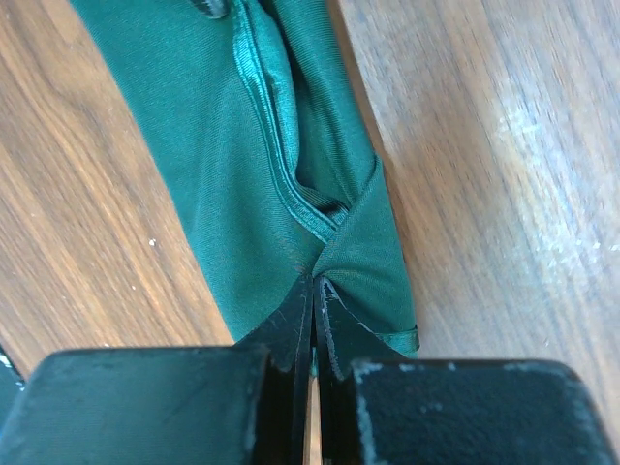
What's the depth to the spot at pixel (429, 277)?
=> 0.145m
Range to the spot at pixel (191, 331)?
=> 0.190m
Depth estimate for the spot at pixel (455, 163), please.
=> 0.128m
Distance of the spot at pixel (477, 313) from the lens?
=> 0.144m
